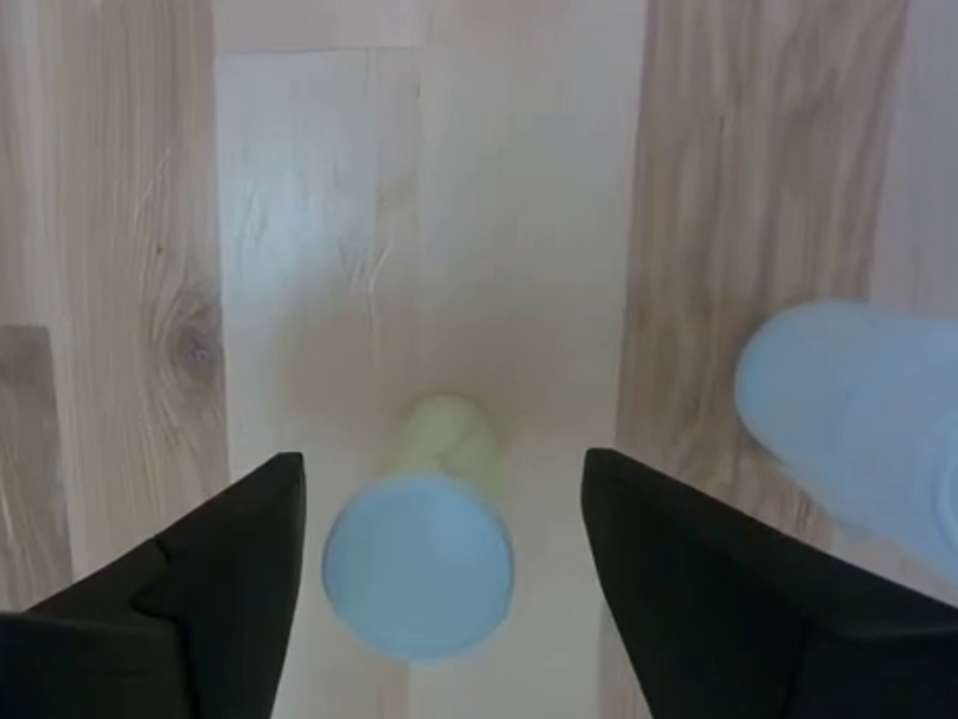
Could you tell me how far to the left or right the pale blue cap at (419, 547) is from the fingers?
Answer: left by 0.5 centimetres
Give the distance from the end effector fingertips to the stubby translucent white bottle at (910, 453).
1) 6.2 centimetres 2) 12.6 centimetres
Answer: 1)
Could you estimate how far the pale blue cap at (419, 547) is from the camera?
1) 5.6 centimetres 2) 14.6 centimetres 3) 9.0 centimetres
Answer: 3)
